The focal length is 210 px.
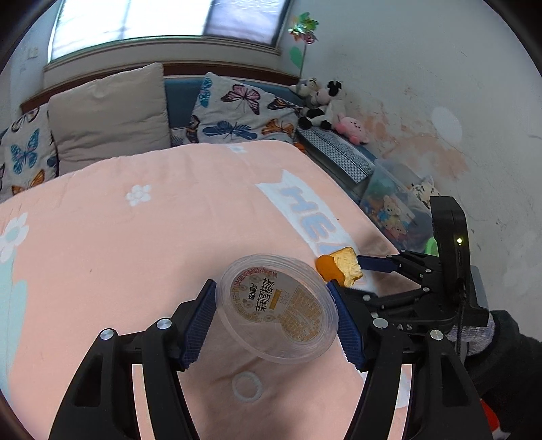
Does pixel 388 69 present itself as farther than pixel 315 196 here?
Yes

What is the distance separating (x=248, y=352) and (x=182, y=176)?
0.847 ft

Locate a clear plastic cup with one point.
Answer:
[276, 305]

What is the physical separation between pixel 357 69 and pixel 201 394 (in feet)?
4.889

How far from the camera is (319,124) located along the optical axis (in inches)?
42.36

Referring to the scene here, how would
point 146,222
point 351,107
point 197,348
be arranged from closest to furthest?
point 197,348 < point 146,222 < point 351,107

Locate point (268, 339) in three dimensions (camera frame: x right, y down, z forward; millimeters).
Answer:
(-1, 70, 120)

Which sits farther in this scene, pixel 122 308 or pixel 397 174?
pixel 397 174

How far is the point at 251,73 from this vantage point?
44.20 inches

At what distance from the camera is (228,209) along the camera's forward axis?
10.63 inches

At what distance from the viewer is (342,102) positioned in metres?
1.028

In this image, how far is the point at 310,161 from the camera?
0.428 meters

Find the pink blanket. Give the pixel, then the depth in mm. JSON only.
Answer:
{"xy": [136, 254], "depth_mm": 188}

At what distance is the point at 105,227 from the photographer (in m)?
0.195

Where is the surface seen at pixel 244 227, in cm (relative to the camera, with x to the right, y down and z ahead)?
(-3.1, -0.3, 25.4)

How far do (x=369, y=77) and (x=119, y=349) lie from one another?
1409 millimetres

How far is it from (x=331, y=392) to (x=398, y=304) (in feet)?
0.329

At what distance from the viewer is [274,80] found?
1226mm

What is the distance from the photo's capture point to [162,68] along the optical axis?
625 mm

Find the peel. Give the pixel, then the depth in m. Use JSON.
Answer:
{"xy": [340, 267], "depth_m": 0.231}
